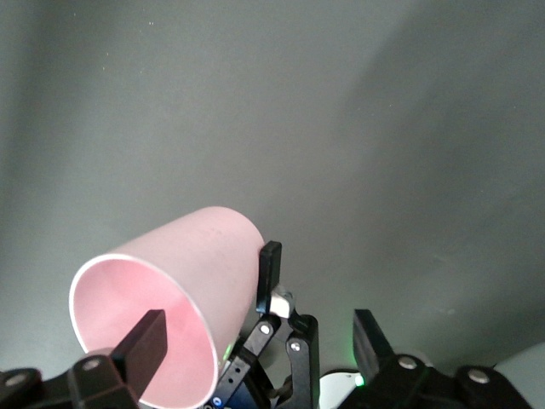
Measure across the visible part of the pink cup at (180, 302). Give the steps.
Actual size ≈ 7.7 cm
Endpoints: (87, 263), (239, 328)
Size in pixels = √((239 − 87)² + (328 − 263)²) = 165 px
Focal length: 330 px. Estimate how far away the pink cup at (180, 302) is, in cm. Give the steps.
Distance = focal length × actual size ÷ size in pixels = 330 × 7.7 ÷ 165 = 15.4 cm
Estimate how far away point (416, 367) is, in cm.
10.2
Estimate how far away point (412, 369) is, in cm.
10.2
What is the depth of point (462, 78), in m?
0.44
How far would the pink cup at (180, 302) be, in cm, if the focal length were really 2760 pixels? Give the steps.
Distance = focal length × actual size ÷ size in pixels = 2760 × 7.7 ÷ 165 = 128.8 cm
